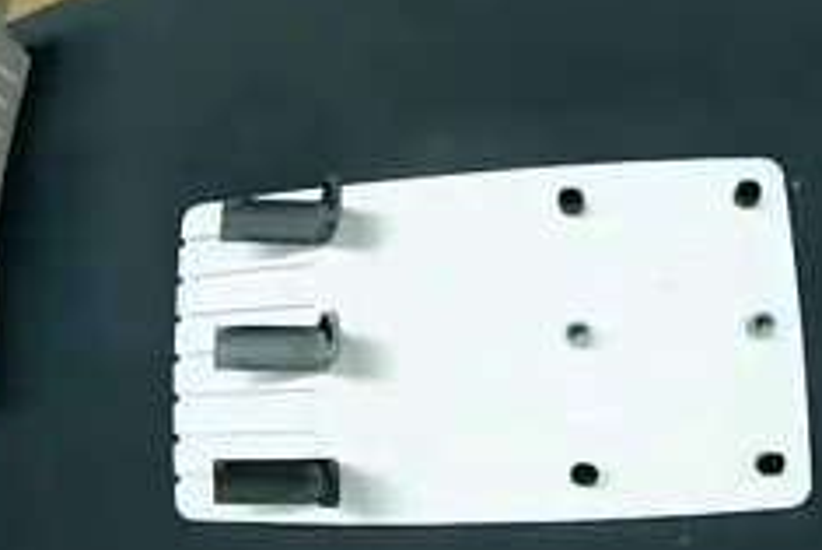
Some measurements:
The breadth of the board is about 160 mm.
